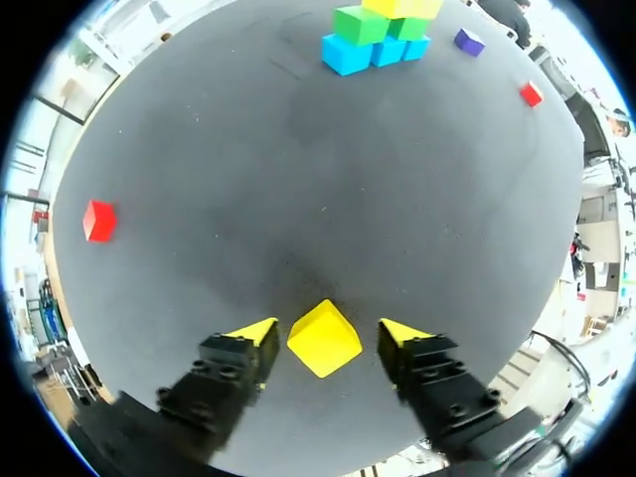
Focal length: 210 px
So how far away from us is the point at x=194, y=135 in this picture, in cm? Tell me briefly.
Along the camera's viewing axis, the point at x=194, y=135 is 12.9 cm out.
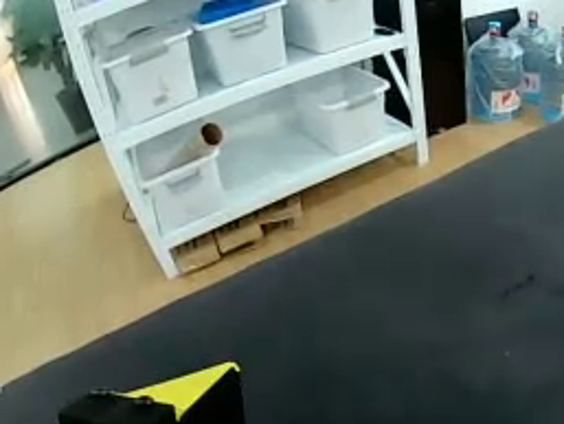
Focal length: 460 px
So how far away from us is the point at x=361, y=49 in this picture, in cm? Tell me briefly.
Along the camera's viewing axis, the point at x=361, y=49 is 151.8 cm out.
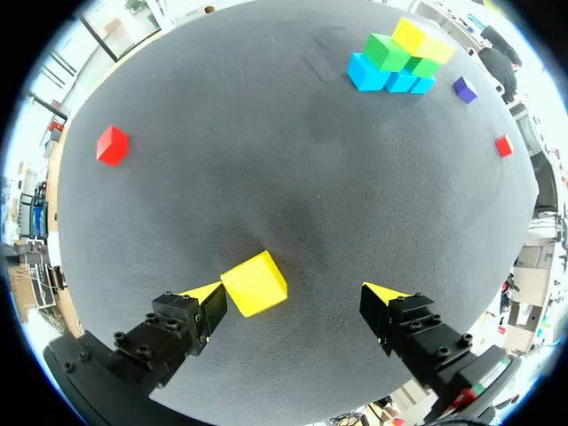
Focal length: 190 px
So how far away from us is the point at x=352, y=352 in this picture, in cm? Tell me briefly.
Along the camera's viewing axis, the point at x=352, y=352 is 12.4 cm out.
